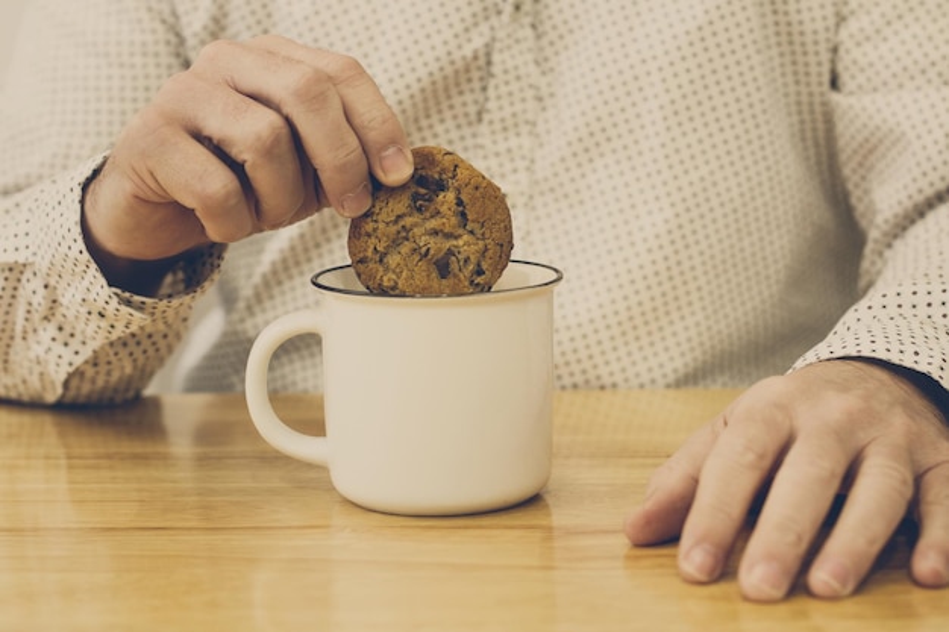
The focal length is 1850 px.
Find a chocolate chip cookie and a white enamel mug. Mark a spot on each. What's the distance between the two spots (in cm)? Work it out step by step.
Chocolate chip cookie: pixel (434, 231), depth ≈ 65.0 cm
White enamel mug: pixel (425, 391), depth ≈ 64.6 cm
Offset across the image ≈ 5.6 cm
Depth offset = 65.0 - 64.6 = 0.4 cm
Distance = sqrt(offset across the image^2 + depth offset^2) = sqrt(5.6^2 + 0.4^2) = 5.6 cm
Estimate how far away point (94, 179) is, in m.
0.814
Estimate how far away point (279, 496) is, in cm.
69.6
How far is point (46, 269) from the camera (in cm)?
83.8
